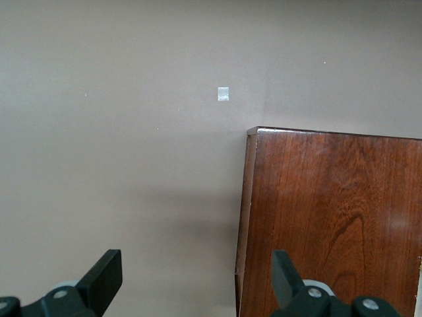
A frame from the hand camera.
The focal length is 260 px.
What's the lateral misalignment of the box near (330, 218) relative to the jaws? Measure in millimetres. 180 mm to the right, approximately.
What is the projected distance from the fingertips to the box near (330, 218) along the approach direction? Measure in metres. About 0.202 m.
